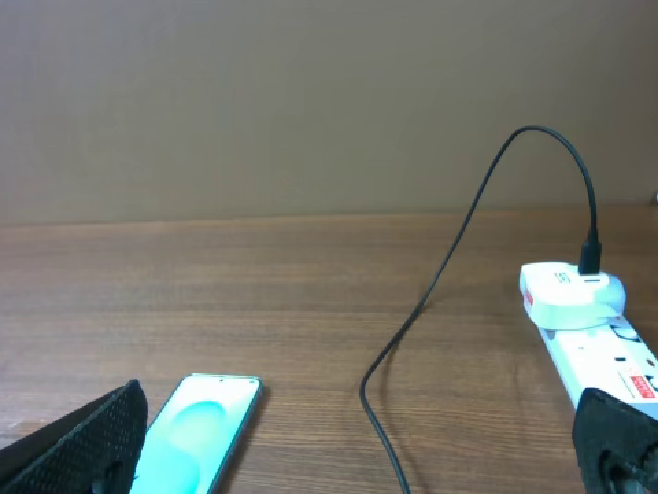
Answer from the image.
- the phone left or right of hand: Left
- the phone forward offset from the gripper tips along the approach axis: 15.0 cm
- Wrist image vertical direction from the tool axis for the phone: Down
